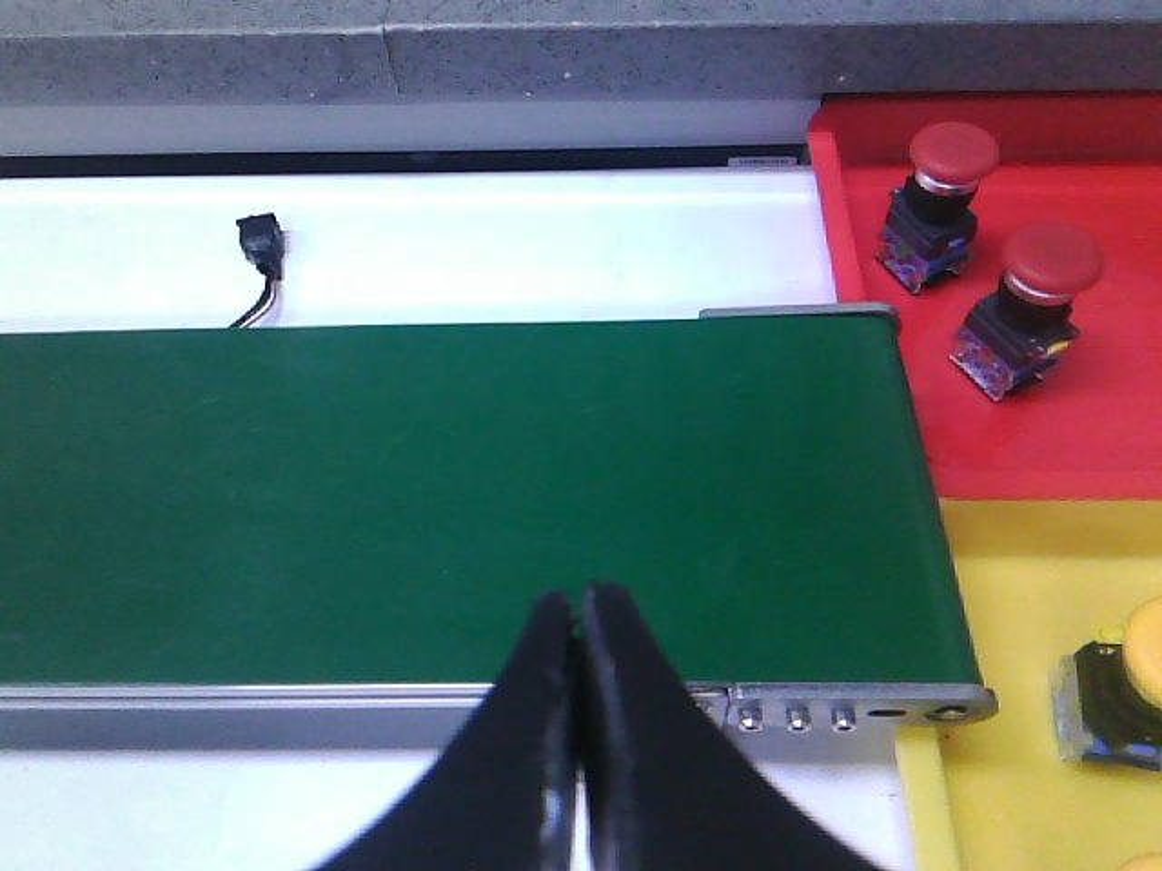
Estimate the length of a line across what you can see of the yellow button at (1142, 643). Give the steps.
Actual span ≈ 2.6 cm
Opposite edges: (1142, 606), (1142, 694)
Span in the image = 694 − 606 = 88 px
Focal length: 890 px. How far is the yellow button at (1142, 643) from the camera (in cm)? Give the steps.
Distance from the camera = focal length × actual span ÷ span in the image = 890 × 2.6 ÷ 88 = 26.3 cm
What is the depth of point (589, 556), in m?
0.304
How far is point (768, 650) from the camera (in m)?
0.282
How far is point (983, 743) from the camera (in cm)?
32.5
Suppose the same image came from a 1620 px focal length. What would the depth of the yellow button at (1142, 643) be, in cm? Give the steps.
Distance from the camera = focal length × actual span ÷ span in the image = 1620 × 2.6 ÷ 88 = 47.9 cm
